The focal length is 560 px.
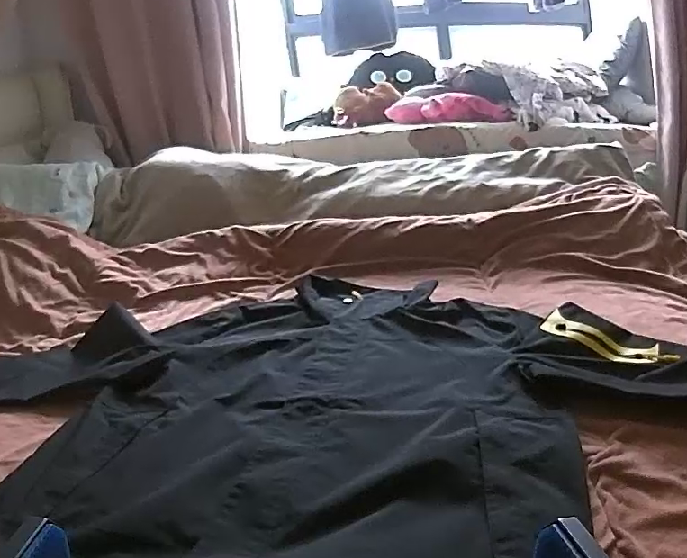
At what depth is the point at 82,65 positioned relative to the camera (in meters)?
1.767

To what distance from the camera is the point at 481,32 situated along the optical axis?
2394 millimetres

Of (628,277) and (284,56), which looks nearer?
(628,277)

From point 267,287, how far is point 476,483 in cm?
68.9

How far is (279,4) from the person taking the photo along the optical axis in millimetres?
2520

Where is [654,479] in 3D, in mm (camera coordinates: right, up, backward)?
(281, -166, -416)

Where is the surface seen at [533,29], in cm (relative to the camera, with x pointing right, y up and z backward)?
(90.3, 120.7, -234.9)

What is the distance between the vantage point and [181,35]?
1.708 meters

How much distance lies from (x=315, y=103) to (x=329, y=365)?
1.965 m

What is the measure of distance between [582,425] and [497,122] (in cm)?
158.7

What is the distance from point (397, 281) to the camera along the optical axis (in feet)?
3.290

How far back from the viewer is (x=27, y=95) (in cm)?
166.3

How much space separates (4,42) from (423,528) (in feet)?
6.899

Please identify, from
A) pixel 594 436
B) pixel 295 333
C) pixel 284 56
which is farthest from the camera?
pixel 284 56

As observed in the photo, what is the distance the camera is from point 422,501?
1.380 feet

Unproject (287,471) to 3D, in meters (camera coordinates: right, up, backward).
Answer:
(-0.050, -0.173, -0.481)

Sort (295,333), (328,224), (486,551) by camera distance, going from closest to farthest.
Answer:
(486,551)
(295,333)
(328,224)

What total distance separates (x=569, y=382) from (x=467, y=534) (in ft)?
0.844

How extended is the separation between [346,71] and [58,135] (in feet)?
4.336

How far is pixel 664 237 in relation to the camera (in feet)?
3.122

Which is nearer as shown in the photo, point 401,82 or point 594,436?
point 594,436

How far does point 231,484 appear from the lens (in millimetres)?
460

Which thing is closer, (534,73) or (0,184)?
(0,184)
